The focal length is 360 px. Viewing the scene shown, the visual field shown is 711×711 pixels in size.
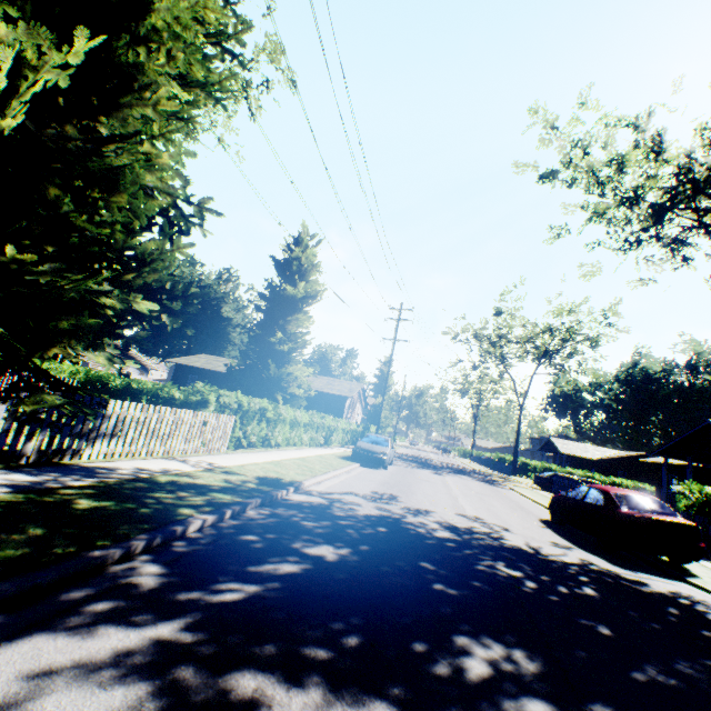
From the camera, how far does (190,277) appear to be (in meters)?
51.3

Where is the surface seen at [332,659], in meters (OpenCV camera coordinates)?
(-0.18, 2.40, 2.80)

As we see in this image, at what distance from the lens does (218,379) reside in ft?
127

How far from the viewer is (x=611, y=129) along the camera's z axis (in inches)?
613

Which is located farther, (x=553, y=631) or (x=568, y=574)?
(x=568, y=574)

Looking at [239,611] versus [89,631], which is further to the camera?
[239,611]

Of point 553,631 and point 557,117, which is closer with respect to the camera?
point 553,631

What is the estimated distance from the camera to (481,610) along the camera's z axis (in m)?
4.24

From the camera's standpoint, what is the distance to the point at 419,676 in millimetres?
2822

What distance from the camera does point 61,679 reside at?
212 cm

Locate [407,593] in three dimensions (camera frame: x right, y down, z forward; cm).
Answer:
(62, 286, 427)

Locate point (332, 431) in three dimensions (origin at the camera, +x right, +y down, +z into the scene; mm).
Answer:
(-1769, 5910, 27609)

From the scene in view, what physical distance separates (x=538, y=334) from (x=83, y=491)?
44.4 meters

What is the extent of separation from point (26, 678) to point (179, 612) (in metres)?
1.05

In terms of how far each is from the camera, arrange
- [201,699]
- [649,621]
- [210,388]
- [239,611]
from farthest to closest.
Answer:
1. [210,388]
2. [649,621]
3. [239,611]
4. [201,699]

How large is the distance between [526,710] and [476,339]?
153 feet

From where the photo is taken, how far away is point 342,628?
10.7 feet

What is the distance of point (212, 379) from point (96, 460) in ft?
110

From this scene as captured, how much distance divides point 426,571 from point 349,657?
8.49 feet

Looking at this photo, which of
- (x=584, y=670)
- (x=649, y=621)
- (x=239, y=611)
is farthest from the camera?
(x=649, y=621)

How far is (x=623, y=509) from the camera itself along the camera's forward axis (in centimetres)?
935

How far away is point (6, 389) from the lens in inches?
178

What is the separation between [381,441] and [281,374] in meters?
14.6
